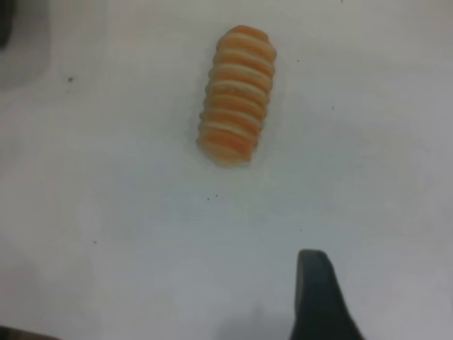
Q1. Give me the width of the golden ribbed bread @ (238,88), please. A rough figure will do.
A1. 0.06 m.

Q2. Find the depth of the golden ribbed bread @ (238,88). A rough figure will do.
A2. 0.41 m.

